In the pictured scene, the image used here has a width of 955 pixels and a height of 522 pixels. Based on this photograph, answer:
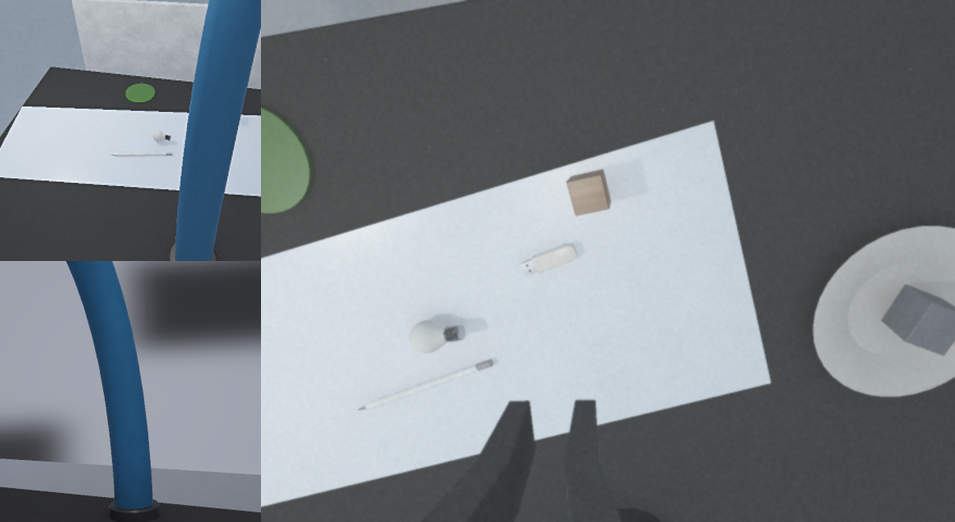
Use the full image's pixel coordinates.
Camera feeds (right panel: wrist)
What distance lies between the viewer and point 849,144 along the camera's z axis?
329 millimetres

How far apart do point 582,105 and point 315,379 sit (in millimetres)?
368

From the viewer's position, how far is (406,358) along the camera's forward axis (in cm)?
42.2

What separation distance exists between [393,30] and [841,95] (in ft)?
1.108

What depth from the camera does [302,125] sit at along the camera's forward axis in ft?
1.156

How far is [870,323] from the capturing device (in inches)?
14.88

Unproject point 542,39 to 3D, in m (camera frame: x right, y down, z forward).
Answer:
(-0.047, -0.162, 0.319)

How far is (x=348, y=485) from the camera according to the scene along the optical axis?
0.484m

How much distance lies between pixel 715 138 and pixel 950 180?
0.200 meters

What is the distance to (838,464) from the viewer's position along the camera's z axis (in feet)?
1.447

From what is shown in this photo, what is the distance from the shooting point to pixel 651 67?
320 millimetres

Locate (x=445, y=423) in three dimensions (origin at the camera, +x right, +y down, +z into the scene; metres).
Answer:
(-0.163, 0.165, 0.447)

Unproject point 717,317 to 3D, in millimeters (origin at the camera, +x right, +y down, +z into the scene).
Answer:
(102, 51, 388)

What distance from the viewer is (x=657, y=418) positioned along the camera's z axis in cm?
43.3

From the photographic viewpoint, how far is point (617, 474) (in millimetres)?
460
